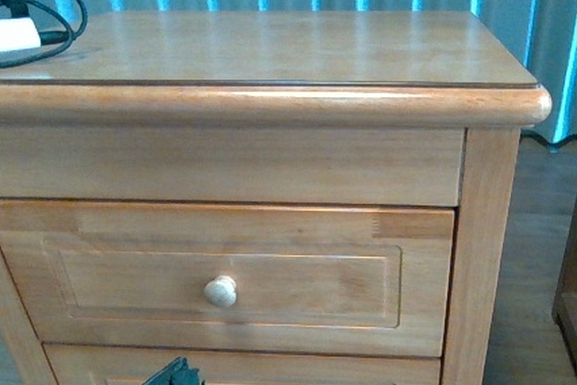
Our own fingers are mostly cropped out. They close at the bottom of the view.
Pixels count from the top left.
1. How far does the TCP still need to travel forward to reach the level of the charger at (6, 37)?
About 13.3 in, forward only.
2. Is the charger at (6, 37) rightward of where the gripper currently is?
no
